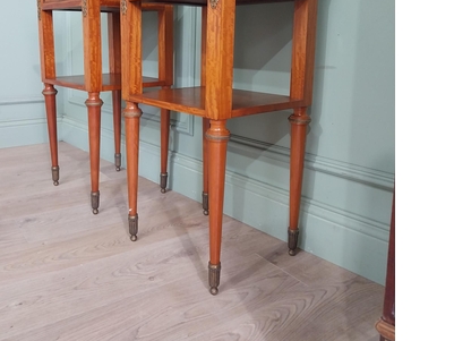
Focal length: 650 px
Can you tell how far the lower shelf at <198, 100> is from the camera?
around 162 centimeters

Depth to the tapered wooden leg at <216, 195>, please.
around 148 centimeters

